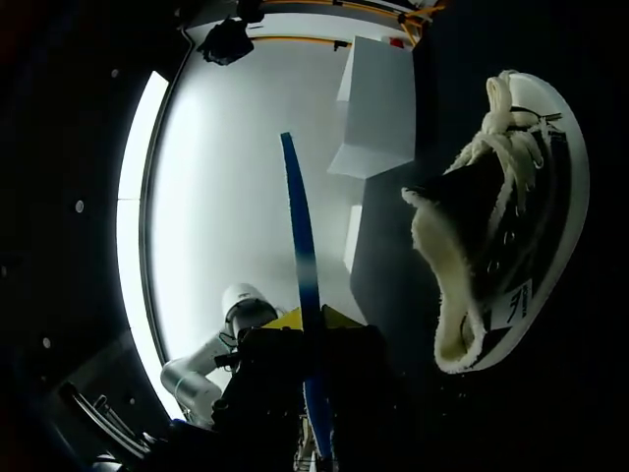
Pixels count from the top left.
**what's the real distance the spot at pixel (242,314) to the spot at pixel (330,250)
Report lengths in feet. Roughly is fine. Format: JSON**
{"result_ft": 4}

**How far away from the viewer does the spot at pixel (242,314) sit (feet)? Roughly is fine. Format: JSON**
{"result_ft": 1}

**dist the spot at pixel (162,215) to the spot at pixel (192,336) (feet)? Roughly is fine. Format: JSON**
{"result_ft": 4}

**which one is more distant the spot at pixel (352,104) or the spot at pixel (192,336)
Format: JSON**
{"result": "spot at pixel (192,336)"}

